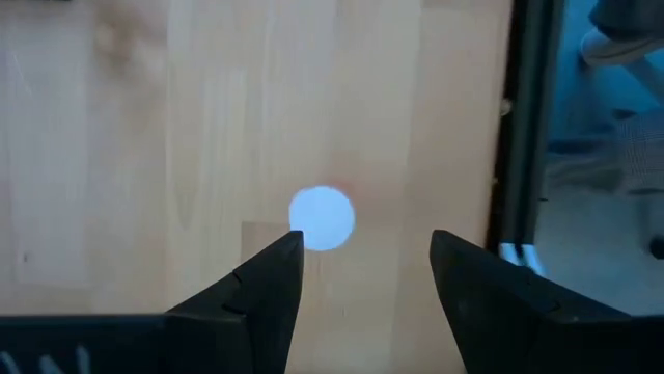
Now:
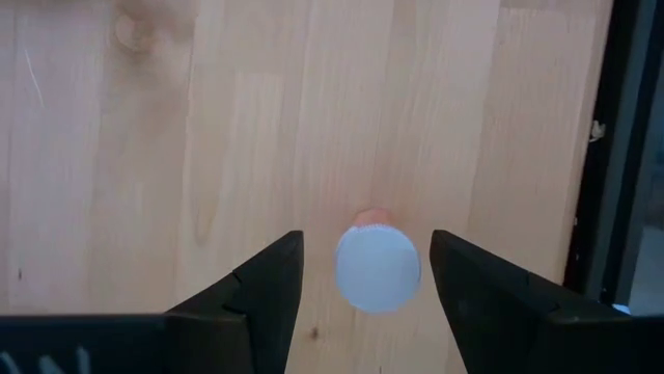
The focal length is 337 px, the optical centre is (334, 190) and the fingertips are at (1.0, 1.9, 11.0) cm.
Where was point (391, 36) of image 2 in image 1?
[334, 35]
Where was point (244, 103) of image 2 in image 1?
[214, 98]
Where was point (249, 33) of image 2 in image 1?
[215, 35]
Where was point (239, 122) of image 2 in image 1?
[211, 115]
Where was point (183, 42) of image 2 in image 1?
[157, 45]
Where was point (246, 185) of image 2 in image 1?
[221, 172]
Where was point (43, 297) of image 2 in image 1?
[47, 276]
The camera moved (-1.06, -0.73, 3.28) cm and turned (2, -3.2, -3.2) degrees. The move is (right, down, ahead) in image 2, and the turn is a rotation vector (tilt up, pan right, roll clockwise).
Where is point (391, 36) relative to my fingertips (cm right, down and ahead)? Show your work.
Same point in image 1: (334, 35)
Lens distortion: small
Without the rotation = (334, 35) rotated by (-2, 3.2, 3.2) degrees = (361, 49)
Disparity in x = 361 - 391 = -30 px
Pixels from centre = 361 - 334 = 27 px
Depth = (focal length * move right - pixels from centre * move ahead) / disparity = (337 * (-1.06) - 27 * 3.28) / (-30) = (-357.22 - 88.56) / (-30) = -445.78 / (-30) = 14.9 cm
Right of the camera = (x - centre x) * depth / focal length = (391 - 334) * 14.9 / 337 = 2.5 cm
Down from the camera = (y - centre y) * depth / focal length = (36 - 190) * 14.9 / 337 = -6.8 cm
From the fingertips = (right, down, depth) - fingertips = (2.5, -6.8, 14.9) - (1.0, 1.9, 11.0) = (1.5, -8.7, 3.9) cm
Would the fingertips close on that exact spot? no
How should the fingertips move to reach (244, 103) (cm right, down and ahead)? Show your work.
Same point in image 1: (214, 98)
Lens distortion: small
Without the rotation = (214, 98) rotated by (-2, 3.2, 3.2) degrees = (241, 106)
Disparity in x = 241 - 244 = -3 px, too small to triangulate
Depth ~ 16.3 cm
Right of the camera = (x - centre x) * depth / focal length = (244 - 334) * 16.3 / 337 = -4.4 cm
Down from the camera = (y - centre y) * depth / focal length = (103 - 190) * 16.3 / 337 = -4.2 cm
From the fingertips = (right, down, depth) - fingertips = (-4.4, -4.2, 16.3) - (1.0, 1.9, 11.0) = (-5.4, -6.1, 5.3) cm
Would the fingertips close on that exact spot? no
